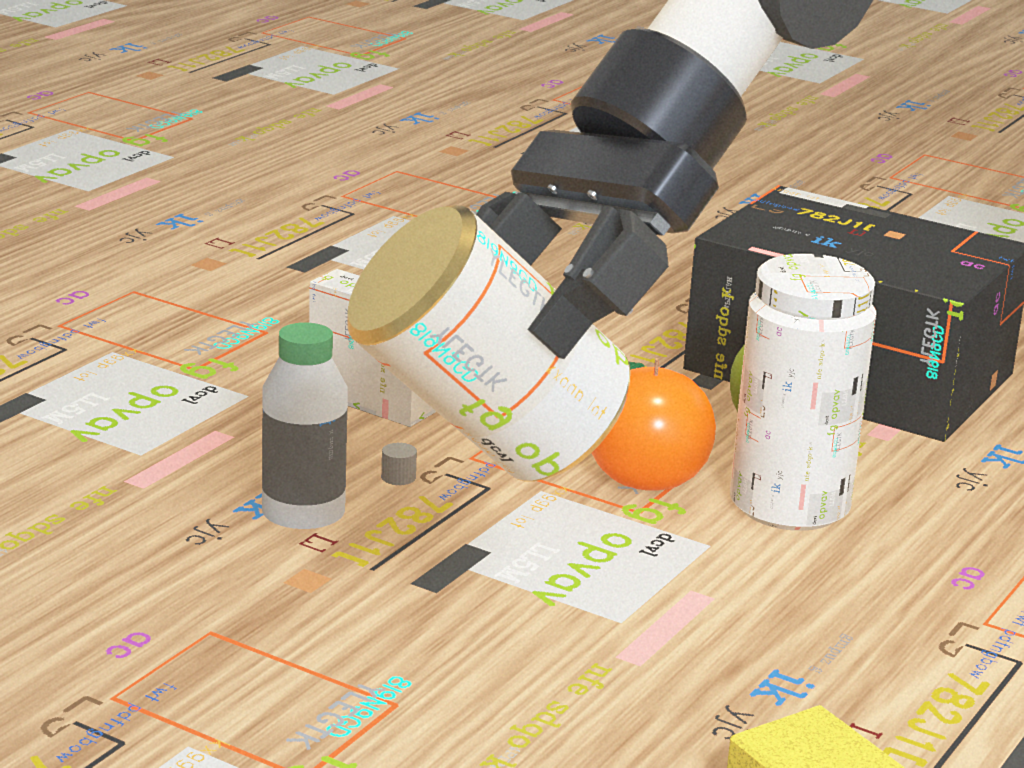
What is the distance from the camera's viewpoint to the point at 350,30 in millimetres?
2193

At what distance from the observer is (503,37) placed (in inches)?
86.55

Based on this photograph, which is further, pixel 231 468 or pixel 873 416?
pixel 873 416

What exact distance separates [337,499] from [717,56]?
1.329 ft

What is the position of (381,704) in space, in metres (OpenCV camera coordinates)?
(-0.064, 0.158, 1.102)

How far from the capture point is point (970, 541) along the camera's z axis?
1.29m

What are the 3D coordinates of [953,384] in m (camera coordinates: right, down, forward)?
(0.275, 0.000, 1.391)

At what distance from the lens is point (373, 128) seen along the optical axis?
1.92m

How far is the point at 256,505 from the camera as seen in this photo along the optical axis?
4.214 ft

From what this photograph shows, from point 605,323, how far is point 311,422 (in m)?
0.37

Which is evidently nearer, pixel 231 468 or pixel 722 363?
pixel 231 468

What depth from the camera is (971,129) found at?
2003mm

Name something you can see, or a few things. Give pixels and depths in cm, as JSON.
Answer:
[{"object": "can", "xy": [482, 346], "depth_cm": 92.7}, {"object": "bottle", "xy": [304, 431], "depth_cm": 123.6}]

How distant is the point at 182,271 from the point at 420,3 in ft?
2.54

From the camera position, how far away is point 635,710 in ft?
3.64

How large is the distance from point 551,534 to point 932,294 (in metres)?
0.30

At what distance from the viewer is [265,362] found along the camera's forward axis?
1466mm
